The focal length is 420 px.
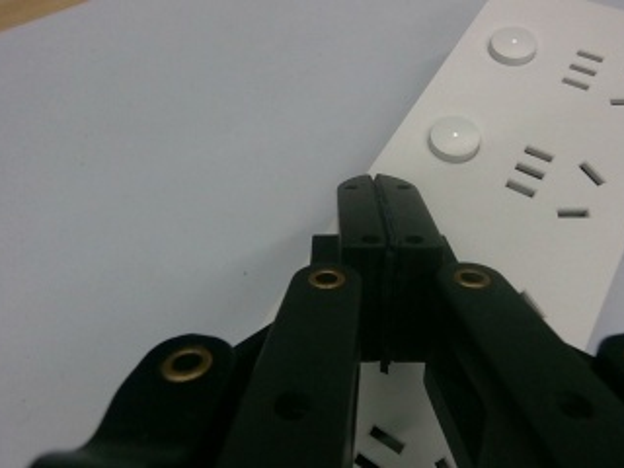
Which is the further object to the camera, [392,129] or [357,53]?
[357,53]

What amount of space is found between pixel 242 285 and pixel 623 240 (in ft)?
0.364

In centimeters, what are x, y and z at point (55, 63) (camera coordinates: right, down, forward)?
(-12.1, -8.1, 21.0)

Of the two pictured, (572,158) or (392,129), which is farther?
(392,129)

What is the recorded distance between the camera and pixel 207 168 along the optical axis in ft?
0.552

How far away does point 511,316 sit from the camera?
63 mm

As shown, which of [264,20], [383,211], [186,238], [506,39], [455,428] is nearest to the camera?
[455,428]

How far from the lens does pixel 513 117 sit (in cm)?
11.8

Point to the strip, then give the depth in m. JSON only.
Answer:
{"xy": [554, 166], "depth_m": 0.109}

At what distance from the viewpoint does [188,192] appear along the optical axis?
0.541 feet

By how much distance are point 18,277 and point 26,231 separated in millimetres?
19

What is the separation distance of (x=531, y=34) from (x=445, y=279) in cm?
10.2

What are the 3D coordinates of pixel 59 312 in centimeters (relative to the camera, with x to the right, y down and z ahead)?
(-8.6, 2.7, 15.2)

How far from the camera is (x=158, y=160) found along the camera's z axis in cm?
17.4

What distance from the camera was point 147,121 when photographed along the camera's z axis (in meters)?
0.184

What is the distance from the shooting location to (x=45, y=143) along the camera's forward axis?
0.188m

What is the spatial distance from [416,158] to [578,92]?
0.053 m

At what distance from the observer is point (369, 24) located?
0.625ft
